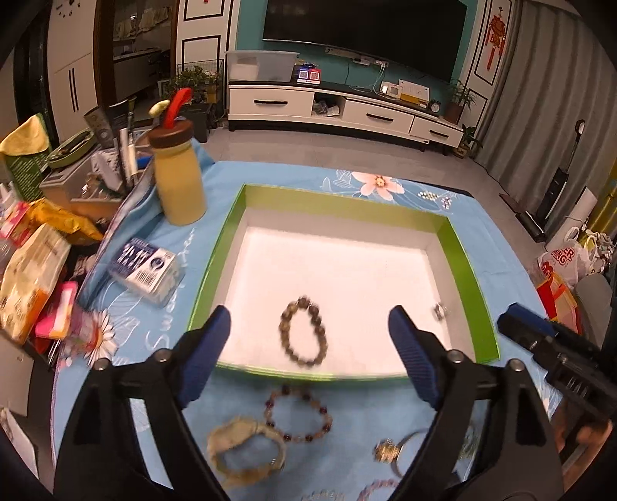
<question>How far does the camera sit from the surface at column 184, row 269? Answer in a sentence.</question>
<answer>The range from the camera to the surface at column 184, row 269 is 258 millimeters.</answer>
<question>Give an estimate of the distance between the surface at column 284, row 160 and the surface at column 184, row 269. Answer in a sentence.</question>
<answer>The direct distance between the surface at column 284, row 160 and the surface at column 184, row 269 works out to 1232 millimeters.</answer>
<question>Camera distance of the surface at column 306, row 125? Answer in a sentence.</question>
<answer>The camera is separated from the surface at column 306, row 125 by 1651 millimeters.</answer>
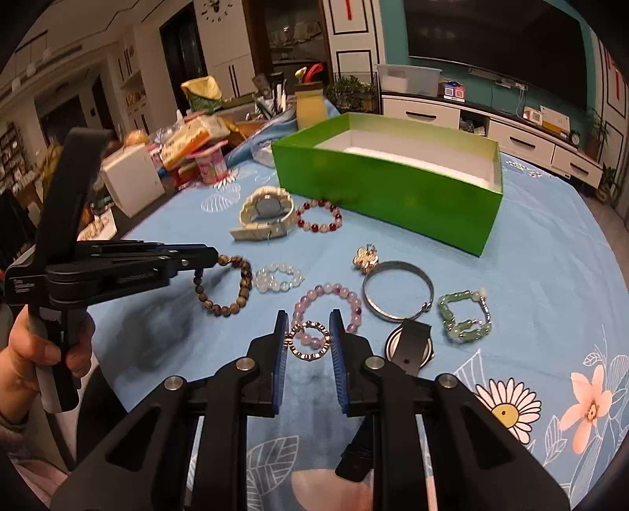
<question>How far does the camera sit from the surface at column 203, row 72? Answer in a sentence.</question>
<answer>The range from the camera to the surface at column 203, row 72 is 2249 millimeters.</answer>
<question>Give an estimate of the distance between the surface at column 203, row 72 and the surface at column 133, row 333. Answer in a sentence.</question>
<answer>The direct distance between the surface at column 203, row 72 and the surface at column 133, row 333 works out to 3453 millimeters.</answer>
<question>Camera distance of the surface at column 203, row 274? Answer in a sentence.</question>
<answer>The camera is separated from the surface at column 203, row 274 by 234 millimeters.</answer>
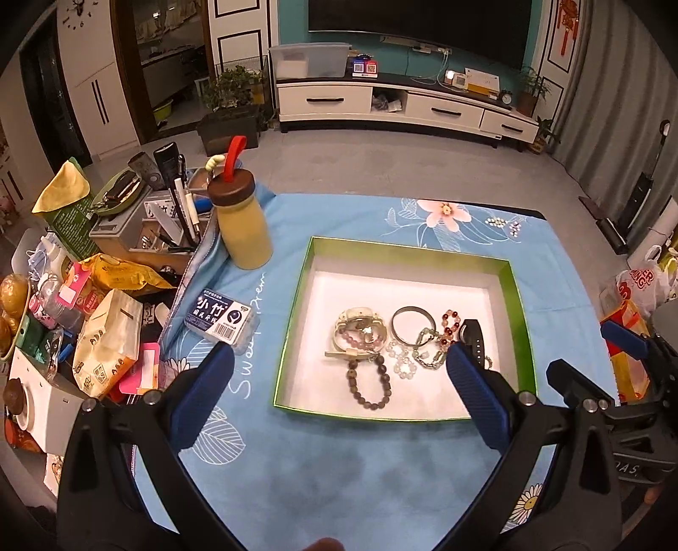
<question>How far does the camera sit from the surface at column 485, row 260? Answer in a sentence.</question>
<answer>The range from the camera to the surface at column 485, row 260 is 309 millimeters.</answer>
<question>Give an estimate of the distance between the surface at column 504, row 447 and the surface at column 518, row 182. Answer in a sentence.</question>
<answer>The direct distance between the surface at column 504, row 447 and the surface at column 518, row 182 works out to 1939 millimeters.</answer>
<question>Camera distance of the surface at column 377, row 198? Answer in a sentence.</question>
<answer>The camera is separated from the surface at column 377, row 198 by 475 millimeters.</answer>
